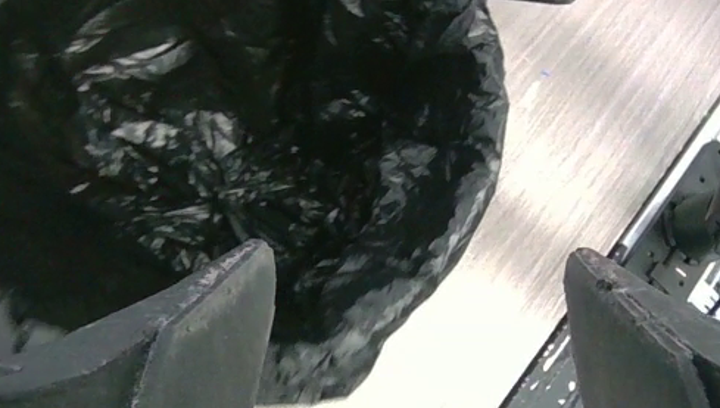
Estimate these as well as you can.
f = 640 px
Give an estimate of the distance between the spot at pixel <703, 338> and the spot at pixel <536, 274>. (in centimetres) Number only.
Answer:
48.7
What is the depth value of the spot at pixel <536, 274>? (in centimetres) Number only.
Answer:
55.6
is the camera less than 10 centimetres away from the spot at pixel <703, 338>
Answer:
Yes.
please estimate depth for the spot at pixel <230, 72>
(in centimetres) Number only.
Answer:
43.9
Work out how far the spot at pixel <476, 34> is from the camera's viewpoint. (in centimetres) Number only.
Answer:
28.1
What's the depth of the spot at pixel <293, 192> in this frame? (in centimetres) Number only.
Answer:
45.8
